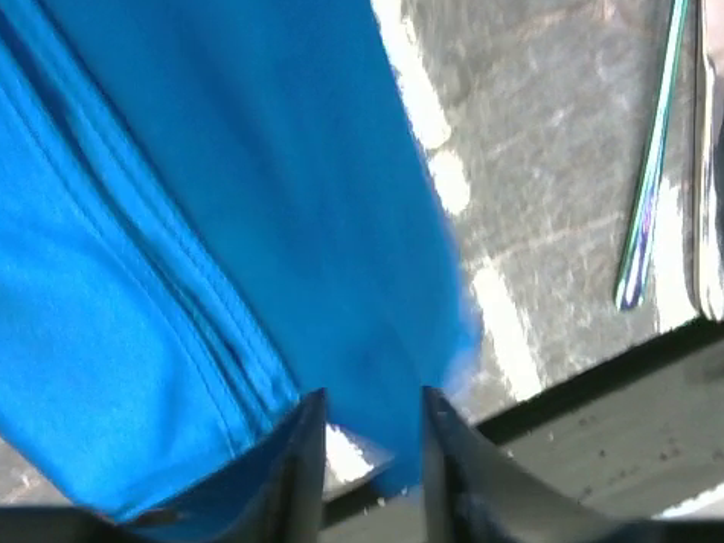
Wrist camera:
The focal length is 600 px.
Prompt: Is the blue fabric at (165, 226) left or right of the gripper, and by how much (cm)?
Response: 6.0 left

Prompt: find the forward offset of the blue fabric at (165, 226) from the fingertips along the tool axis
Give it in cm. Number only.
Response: 5.2

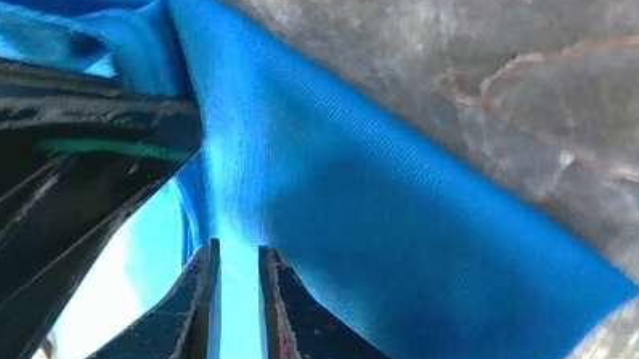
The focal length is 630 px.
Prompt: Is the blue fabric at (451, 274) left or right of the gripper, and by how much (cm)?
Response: 3.7 right

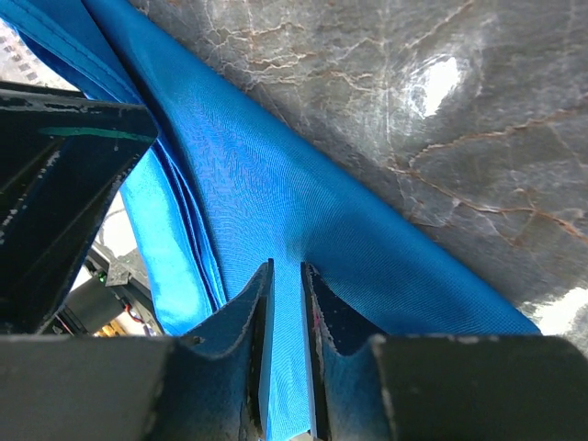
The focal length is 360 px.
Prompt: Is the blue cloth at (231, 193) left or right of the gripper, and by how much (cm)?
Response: 2.3 left

